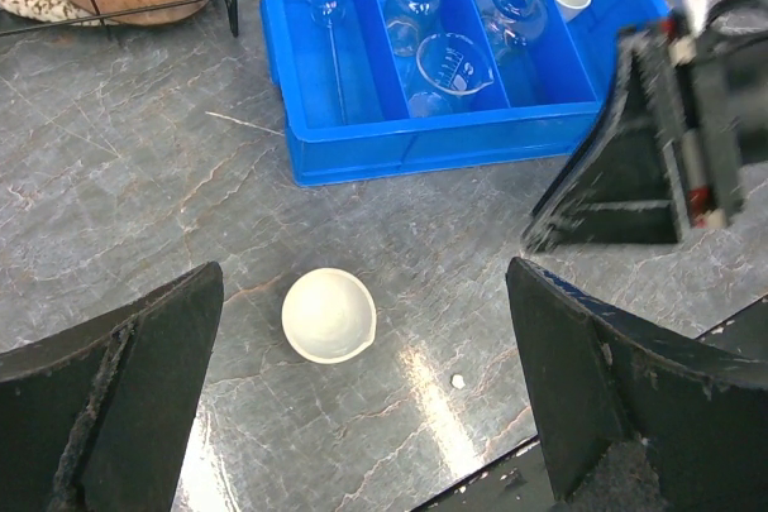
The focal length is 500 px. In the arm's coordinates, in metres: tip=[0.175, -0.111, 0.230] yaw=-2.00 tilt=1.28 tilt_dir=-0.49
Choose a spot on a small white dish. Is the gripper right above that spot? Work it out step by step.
Small white dish: at (328, 310)
Spot straight below the gripper: (314, 352)
Gap right in the picture ≈ 0.009 m
Gap up in the picture ≈ 0.031 m
Picture right, in the arm's axes = (cos(yaw), sin(yaw)) = (cos(-2.00), sin(-2.00)) = (-0.416, -0.909)
Picture up, in the arm's axes = (-sin(yaw), cos(yaw)) = (0.909, -0.416)
Move = gap right · picture right + gap up · picture up = 0.009 · (-0.416, -0.909) + 0.031 · (0.909, -0.416) = (0.024, -0.021) m
Target = tip + move = (0.175, -0.111) + (0.024, -0.021) = (0.199, -0.132) m
Length of the move = √(0.024² + (-0.021)²) = 0.032 m
Lined up (within 0.02 m)? 0.032 ≥ 0.02, so no
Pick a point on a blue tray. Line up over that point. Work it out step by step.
Blue tray: at (535, 114)
Spot straight below the gripper: (314, 352)
Gap right in the picture ≈ 0.146 m
Gap up in the picture ≈ 0.159 m
Picture right, in the arm's axes = (cos(yaw), sin(yaw)) = (cos(-2.00), sin(-2.00)) = (-0.416, -0.909)
Picture up, in the arm's axes = (-sin(yaw), cos(yaw)) = (0.909, -0.416)
Move = gap right · picture right + gap up · picture up = 0.146 · (-0.416, -0.909) + 0.159 · (0.909, -0.416) = (0.084, -0.199) m
Target = tip + move = (0.175, -0.111) + (0.084, -0.199) = (0.259, -0.310) m
Length of the move = √(0.084² + (-0.199)²) = 0.216 m
Lined up already (within 0.02 m)? 0.216 ≥ 0.02, so no
